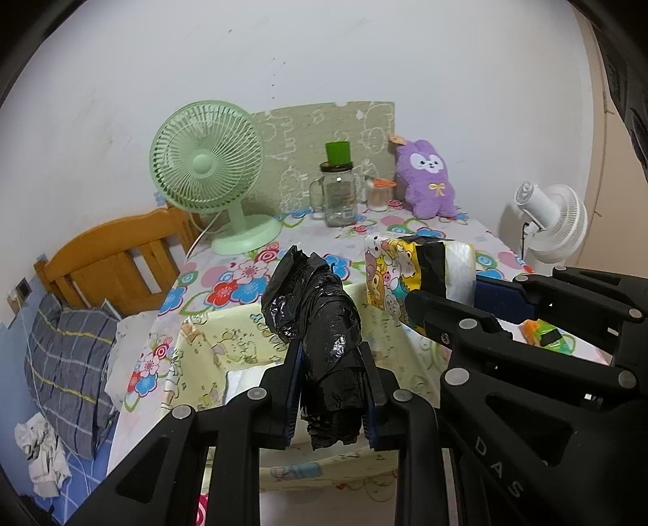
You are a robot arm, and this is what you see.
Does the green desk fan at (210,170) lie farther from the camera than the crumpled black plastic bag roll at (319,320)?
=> yep
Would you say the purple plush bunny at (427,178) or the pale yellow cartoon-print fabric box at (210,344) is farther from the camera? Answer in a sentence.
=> Of the purple plush bunny at (427,178) and the pale yellow cartoon-print fabric box at (210,344), the one farther from the camera is the purple plush bunny.
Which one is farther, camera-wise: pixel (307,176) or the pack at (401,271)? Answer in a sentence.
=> Ranking pixel (307,176) and the pack at (401,271) by depth, the farther comes out as pixel (307,176).
